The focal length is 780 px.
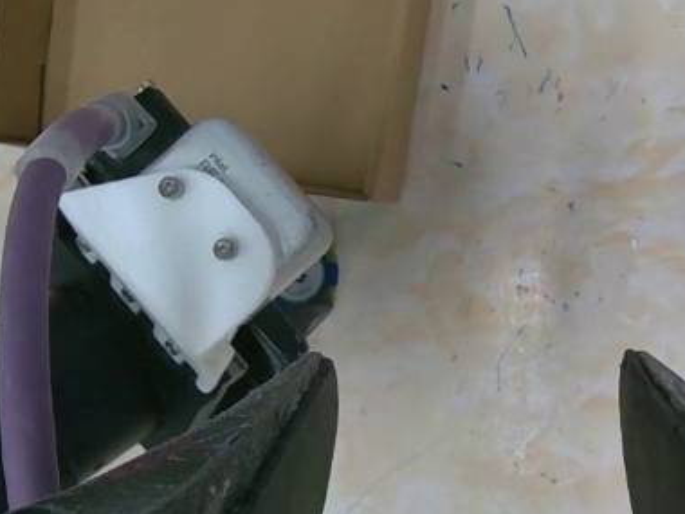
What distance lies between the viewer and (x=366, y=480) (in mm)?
364

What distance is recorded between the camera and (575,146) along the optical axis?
0.318 metres

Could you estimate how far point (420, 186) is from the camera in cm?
34.7

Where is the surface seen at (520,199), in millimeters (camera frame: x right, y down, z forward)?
(77, -25, 329)

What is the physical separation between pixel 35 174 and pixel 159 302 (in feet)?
0.173

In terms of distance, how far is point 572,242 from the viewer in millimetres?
320

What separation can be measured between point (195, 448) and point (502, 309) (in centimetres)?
24.9

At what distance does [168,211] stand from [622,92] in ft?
0.660

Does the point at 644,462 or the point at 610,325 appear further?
the point at 610,325

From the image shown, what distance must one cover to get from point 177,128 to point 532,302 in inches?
7.08

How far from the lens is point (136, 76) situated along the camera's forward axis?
15.86 inches

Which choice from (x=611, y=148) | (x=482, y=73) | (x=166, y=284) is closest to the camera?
(x=166, y=284)

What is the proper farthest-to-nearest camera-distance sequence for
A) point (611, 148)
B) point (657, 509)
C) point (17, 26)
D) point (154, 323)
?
point (17, 26) > point (611, 148) > point (154, 323) > point (657, 509)

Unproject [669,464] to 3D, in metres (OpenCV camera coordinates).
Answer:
(0.045, 0.029, 0.101)

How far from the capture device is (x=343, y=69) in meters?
0.359

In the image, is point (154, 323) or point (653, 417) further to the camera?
point (154, 323)

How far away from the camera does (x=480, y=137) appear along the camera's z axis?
335 mm

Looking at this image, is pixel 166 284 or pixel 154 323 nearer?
pixel 166 284

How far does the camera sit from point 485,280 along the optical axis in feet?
1.105

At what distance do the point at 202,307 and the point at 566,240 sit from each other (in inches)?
7.12

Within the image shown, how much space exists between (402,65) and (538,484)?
0.188 metres

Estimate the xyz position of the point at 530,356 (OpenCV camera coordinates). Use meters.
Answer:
(0.082, 0.043, 0.330)

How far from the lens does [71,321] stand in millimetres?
220
